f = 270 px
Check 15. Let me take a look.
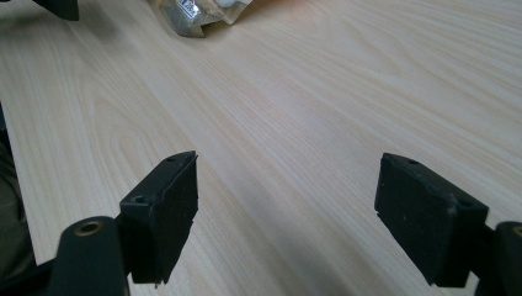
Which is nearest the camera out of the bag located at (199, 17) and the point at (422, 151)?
The point at (422, 151).
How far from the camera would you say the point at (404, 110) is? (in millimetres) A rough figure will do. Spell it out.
One hundred fifty-nine millimetres.
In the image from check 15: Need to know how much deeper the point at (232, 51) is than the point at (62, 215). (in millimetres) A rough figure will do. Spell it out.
Fifty-three millimetres.
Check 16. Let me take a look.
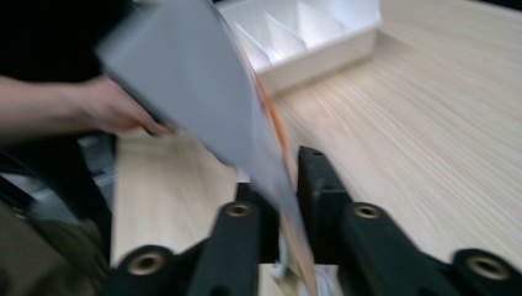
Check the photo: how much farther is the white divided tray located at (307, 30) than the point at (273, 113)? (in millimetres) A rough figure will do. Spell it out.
Eighty-two millimetres.
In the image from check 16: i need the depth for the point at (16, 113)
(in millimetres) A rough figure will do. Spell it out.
Three hundred three millimetres.
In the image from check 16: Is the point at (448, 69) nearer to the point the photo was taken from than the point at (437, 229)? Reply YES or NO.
NO.
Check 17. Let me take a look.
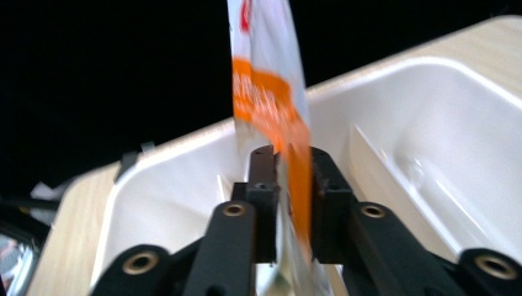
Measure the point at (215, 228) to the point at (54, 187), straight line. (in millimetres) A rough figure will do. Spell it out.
One thousand four hundred thirty-eight millimetres.
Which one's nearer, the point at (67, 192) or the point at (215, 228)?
The point at (215, 228).
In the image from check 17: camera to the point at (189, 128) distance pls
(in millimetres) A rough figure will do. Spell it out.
One thousand forty millimetres.
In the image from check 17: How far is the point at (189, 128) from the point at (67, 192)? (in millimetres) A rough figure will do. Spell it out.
Seven hundred twenty-one millimetres.
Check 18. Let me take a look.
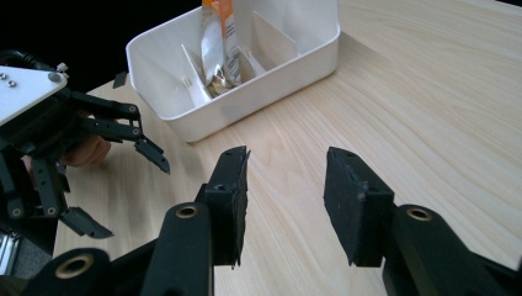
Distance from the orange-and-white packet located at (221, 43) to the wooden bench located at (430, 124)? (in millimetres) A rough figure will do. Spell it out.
Two hundred thirty-three millimetres.
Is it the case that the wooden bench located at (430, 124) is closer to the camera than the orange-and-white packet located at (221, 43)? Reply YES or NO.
YES.
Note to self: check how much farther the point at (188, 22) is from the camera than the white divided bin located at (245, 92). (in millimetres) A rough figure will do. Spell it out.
Sixty-one millimetres.
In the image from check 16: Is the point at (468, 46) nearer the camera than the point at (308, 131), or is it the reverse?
The point at (308, 131).
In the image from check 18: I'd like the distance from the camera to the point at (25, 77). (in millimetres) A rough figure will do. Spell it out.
One hundred eighty-two millimetres.
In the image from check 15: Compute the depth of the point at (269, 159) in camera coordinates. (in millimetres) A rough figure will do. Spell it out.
One hundred fifty-seven millimetres.
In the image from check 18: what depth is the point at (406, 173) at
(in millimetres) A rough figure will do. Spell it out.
Two hundred twenty-five millimetres.
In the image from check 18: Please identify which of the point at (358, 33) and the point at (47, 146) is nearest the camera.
The point at (47, 146).
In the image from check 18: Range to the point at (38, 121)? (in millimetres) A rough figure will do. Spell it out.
Two hundred fourteen millimetres.
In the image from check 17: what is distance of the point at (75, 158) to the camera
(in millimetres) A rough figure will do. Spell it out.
One thousand eighty millimetres.
